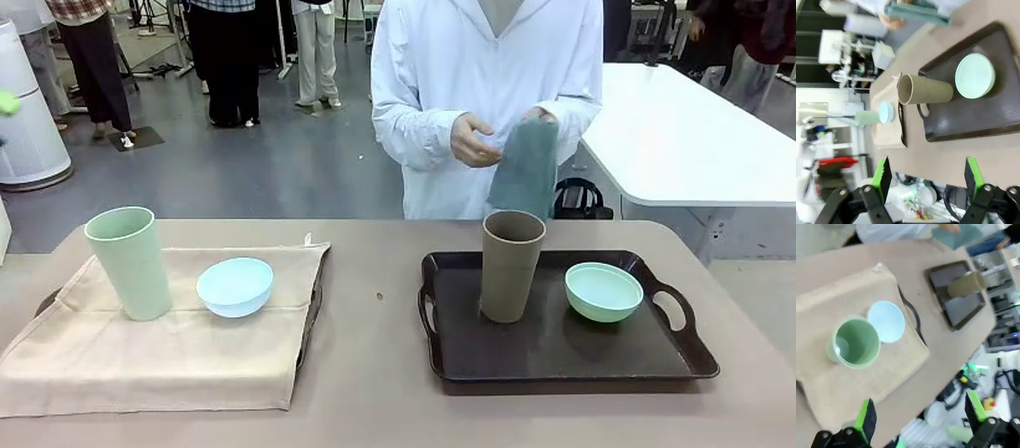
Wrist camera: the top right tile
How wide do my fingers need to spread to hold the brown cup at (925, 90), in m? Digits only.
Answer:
0.077
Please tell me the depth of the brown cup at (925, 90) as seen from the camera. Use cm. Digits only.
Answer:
46.2
